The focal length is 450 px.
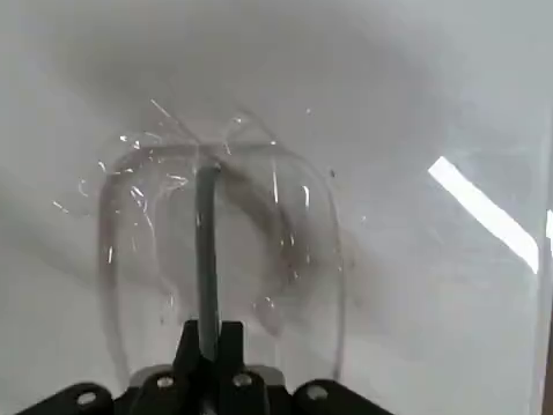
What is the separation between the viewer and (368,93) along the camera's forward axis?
160 millimetres

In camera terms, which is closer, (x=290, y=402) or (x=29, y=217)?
(x=290, y=402)

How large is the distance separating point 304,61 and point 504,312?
0.391 ft

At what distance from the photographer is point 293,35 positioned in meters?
0.156

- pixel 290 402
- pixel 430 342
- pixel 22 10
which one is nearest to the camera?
pixel 290 402

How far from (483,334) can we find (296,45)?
5.07 inches

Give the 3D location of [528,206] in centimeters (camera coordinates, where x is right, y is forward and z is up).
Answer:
(8.9, 16.5, 0.1)

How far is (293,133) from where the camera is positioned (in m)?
0.165

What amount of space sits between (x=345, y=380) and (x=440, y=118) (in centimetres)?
10.8

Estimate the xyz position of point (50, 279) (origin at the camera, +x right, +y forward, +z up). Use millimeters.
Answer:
(-93, 180, -30)

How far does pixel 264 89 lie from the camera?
16.2 cm

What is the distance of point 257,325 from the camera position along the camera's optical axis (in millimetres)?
184

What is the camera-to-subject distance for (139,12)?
154 mm

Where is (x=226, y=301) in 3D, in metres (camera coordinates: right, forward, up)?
(-0.020, 0.181, -0.038)

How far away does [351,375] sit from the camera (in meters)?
0.185

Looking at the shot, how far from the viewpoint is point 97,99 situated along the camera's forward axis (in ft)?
0.542

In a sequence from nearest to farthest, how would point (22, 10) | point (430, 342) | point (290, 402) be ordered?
1. point (290, 402)
2. point (22, 10)
3. point (430, 342)

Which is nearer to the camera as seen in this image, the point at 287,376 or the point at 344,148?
the point at 344,148

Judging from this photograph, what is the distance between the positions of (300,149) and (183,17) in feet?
0.209

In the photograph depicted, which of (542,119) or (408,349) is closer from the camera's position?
(542,119)

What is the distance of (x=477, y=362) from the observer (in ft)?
0.593

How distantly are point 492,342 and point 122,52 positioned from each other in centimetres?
17.7
